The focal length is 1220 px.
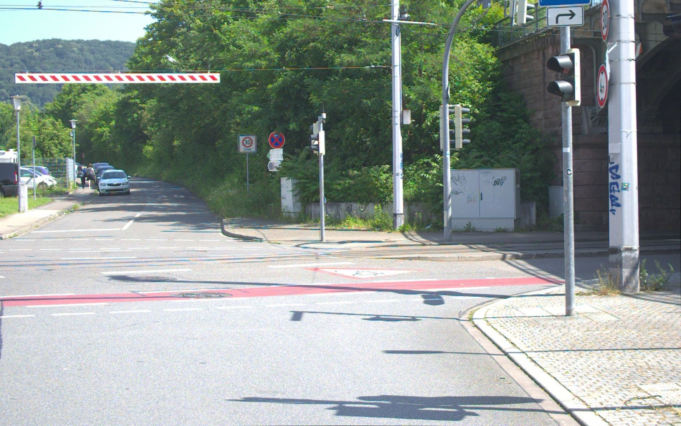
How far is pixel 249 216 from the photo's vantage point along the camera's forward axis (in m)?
40.5

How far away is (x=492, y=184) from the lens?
3420cm

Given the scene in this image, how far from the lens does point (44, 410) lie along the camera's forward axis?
8331mm

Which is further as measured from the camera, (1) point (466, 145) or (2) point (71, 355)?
(1) point (466, 145)

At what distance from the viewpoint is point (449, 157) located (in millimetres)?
37174

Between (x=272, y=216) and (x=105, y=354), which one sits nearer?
(x=105, y=354)

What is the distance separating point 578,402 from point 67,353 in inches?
191

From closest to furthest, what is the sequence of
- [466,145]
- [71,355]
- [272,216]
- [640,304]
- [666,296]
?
[71,355]
[640,304]
[666,296]
[466,145]
[272,216]

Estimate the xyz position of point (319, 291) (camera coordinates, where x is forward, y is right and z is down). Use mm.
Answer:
(17518, -273, 1185)

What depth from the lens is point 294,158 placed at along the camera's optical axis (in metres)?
41.2

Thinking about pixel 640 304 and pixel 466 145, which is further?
pixel 466 145

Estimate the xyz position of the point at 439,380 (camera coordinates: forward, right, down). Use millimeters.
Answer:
(9911, 823, 1386)

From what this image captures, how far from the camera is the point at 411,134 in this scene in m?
34.4

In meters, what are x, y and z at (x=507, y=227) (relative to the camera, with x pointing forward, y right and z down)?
(34.02, 4.73, 0.51)

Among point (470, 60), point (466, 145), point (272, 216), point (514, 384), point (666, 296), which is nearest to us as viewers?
point (514, 384)

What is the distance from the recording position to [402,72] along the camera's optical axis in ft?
129

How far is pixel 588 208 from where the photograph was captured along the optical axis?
34.0 metres

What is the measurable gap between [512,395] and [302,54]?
32282 millimetres

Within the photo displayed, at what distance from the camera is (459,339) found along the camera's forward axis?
1246 cm

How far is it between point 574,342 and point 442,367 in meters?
1.84

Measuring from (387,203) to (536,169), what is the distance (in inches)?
179

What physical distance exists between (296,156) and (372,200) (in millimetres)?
6385

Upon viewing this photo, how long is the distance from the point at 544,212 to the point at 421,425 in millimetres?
26854
